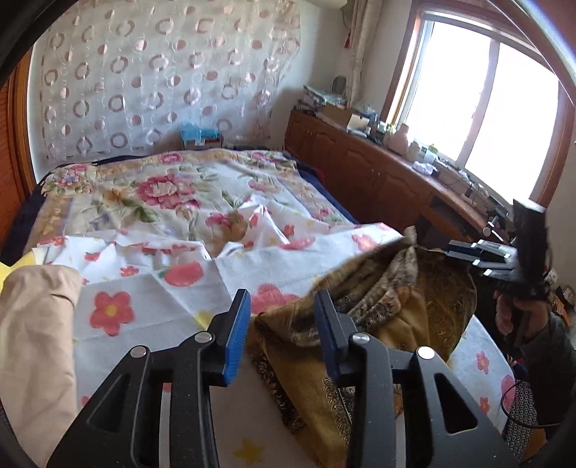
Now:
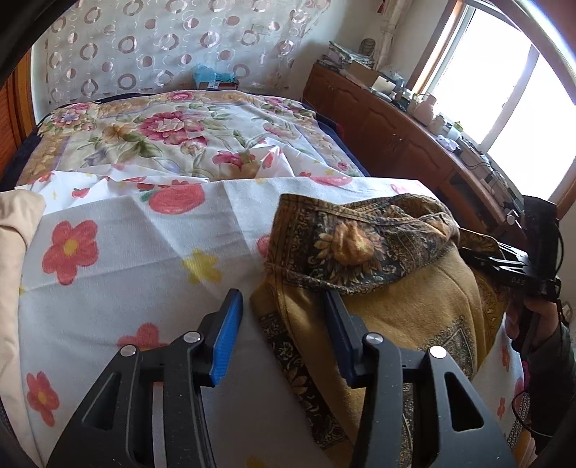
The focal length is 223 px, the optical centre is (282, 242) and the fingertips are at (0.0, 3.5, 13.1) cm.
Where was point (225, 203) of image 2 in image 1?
[217, 276]
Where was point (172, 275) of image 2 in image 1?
[187, 327]
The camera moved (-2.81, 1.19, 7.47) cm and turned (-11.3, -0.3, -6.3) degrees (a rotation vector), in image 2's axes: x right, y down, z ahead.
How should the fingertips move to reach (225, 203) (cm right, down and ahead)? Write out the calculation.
Same point in image 1: (217, 276)
Lens distortion: too large to triangulate
Depth by eye: about 16.5 cm
Right of the camera = (x - centre x) * depth / focal length = (225 - 282) * 16.5 / 223 = -4.2 cm
Down from the camera = (y - centre y) * depth / focal length = (203 - 242) * 16.5 / 223 = -2.9 cm
Offset = (right, down, depth) - fingertips = (-4.2, -2.9, 16.5) - (0.0, 3.5, 13.1) = (-4.2, -6.4, 3.4) cm
Between the fingers? no
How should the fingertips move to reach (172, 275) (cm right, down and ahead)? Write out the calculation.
Same point in image 1: (187, 327)
Lens distortion: too large to triangulate
Depth by eye: about 11.9 cm
Right of the camera: about -6.5 cm
Down from the camera: about 1.9 cm
Offset = (right, down, depth) - fingertips = (-6.5, 1.9, 11.9) - (0.0, 3.5, 13.1) = (-6.5, -1.6, -1.2) cm
Between the fingers? no
